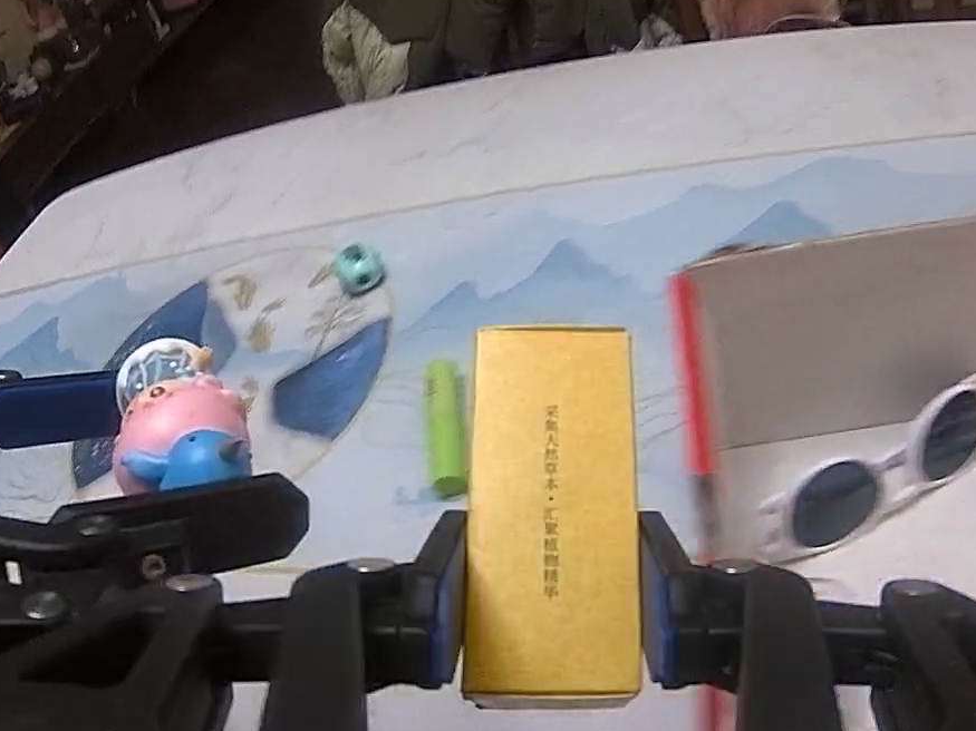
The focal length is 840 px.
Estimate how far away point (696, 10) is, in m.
1.155
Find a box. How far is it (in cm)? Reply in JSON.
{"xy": [964, 290], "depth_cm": 30.4}
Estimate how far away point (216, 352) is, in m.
0.529
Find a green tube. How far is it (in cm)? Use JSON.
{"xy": [445, 429], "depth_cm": 40.8}
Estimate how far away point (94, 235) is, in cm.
71.6
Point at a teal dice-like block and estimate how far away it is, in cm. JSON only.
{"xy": [358, 270], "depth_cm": 52.1}
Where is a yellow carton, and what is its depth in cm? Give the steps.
Position in the image: (551, 502)
Endpoints: (467, 514), (638, 514)
Size in pixels = 638 − 467 = 171 px
Physical size ≈ 2.7 cm
Depth = focal length × physical size / size in pixels = 840 × 2.7 / 171 = 13.3 cm
